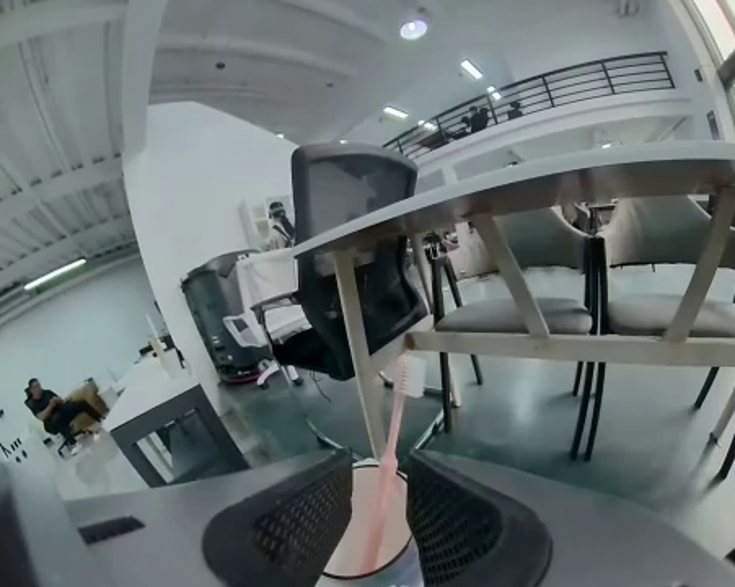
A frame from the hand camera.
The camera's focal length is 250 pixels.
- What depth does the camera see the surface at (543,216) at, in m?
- I'd estimate 0.684 m.
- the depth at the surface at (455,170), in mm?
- 5230 mm or so.
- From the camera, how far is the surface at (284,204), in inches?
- It's 134.6 in away.
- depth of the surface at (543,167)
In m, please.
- Around 0.170 m.
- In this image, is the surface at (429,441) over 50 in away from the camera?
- No
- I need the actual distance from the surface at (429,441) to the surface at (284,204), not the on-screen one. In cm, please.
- About 351.1 cm.
